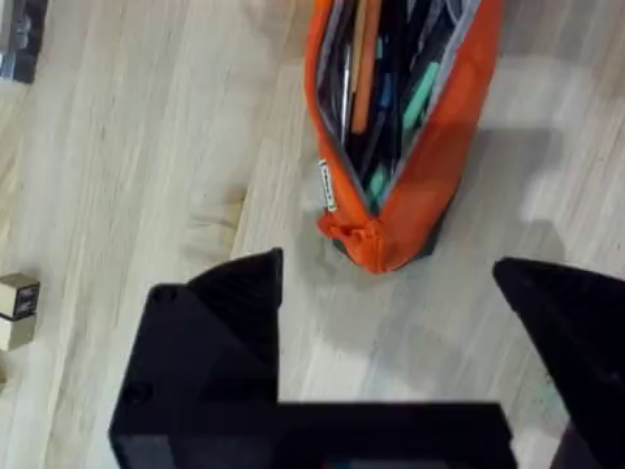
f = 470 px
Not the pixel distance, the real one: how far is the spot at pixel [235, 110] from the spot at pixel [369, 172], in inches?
5.2 in
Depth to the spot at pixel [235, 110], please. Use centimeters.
39.3 cm
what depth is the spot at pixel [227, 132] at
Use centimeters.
39.6 cm
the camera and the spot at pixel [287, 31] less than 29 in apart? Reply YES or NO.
YES
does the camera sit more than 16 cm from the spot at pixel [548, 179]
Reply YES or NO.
YES
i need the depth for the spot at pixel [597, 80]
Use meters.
0.341 m
